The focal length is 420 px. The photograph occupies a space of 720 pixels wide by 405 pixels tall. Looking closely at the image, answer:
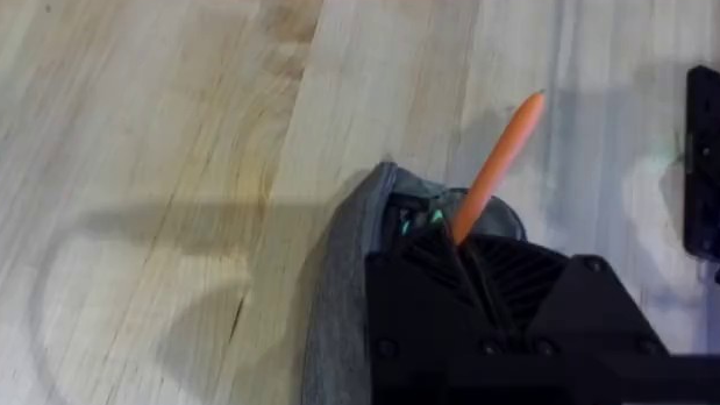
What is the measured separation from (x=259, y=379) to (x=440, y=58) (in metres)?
0.29

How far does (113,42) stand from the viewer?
0.30 meters

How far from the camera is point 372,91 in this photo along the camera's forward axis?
0.35m

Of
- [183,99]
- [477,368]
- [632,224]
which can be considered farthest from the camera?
[632,224]

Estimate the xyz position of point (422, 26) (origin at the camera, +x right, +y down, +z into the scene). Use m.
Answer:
(0.055, -0.154, 0.373)

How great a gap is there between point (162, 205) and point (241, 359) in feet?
0.38

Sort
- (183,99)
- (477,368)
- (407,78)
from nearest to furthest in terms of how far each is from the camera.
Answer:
(477,368) → (183,99) → (407,78)

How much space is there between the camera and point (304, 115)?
1.074 feet

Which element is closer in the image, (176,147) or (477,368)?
(477,368)

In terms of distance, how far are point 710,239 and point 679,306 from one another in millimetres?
70

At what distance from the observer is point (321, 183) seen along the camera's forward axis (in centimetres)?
32.0

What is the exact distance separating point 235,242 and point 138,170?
8.1cm

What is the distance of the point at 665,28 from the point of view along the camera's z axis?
1.498 feet

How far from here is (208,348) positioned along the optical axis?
0.28 metres

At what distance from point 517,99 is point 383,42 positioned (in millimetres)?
132

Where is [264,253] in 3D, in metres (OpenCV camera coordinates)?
(-0.067, 0.036, 0.298)

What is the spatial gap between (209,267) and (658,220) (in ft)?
1.32

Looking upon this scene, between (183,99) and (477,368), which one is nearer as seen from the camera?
(477,368)

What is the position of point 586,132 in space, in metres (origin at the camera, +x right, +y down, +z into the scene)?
(0.212, -0.066, 0.399)

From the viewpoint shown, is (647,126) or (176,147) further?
(647,126)

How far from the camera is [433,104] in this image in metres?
0.36

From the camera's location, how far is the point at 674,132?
42.9cm

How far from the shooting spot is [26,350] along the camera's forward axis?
25.0 cm
